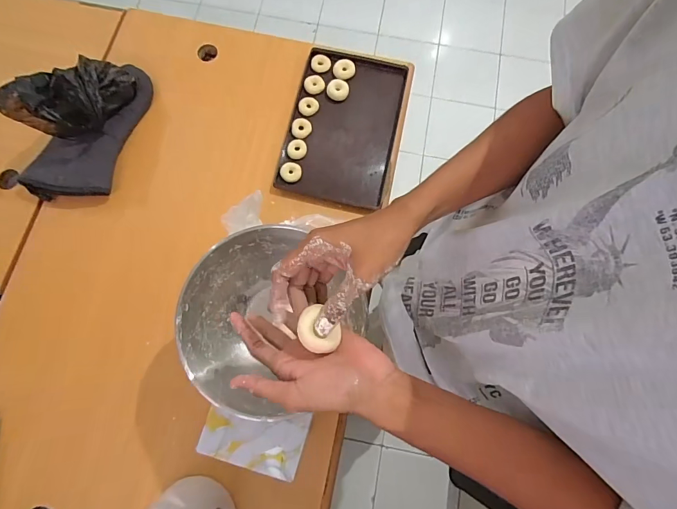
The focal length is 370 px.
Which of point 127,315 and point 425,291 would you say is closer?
point 425,291

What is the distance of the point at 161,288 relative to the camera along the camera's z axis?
863mm

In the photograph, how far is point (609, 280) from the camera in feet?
0.777

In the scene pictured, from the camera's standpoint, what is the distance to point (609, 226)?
233mm

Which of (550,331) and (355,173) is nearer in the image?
(550,331)

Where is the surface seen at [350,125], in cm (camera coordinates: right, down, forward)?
(2.6, -30.5, 86.1)

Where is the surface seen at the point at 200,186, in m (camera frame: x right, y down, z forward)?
(-0.333, -0.166, 0.876)

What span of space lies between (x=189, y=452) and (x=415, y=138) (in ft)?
4.574

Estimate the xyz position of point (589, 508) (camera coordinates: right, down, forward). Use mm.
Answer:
(202, 205, 309)

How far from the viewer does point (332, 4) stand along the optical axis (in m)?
1.646

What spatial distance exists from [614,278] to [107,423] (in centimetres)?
92.0

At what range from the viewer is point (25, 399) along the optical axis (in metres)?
0.717

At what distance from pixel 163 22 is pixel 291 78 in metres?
0.317

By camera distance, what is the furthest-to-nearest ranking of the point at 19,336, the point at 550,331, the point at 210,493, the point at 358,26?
the point at 358,26 → the point at 19,336 → the point at 210,493 → the point at 550,331

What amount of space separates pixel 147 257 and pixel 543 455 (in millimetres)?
826

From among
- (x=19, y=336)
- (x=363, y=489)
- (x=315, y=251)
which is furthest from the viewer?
(x=363, y=489)

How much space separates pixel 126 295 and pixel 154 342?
0.418ft

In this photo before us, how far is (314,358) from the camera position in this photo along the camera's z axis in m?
0.353

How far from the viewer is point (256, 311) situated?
61.4 cm

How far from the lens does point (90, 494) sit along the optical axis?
708 mm

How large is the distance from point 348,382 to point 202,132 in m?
0.753

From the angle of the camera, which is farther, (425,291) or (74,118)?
(74,118)

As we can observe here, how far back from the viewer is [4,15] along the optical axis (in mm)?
861
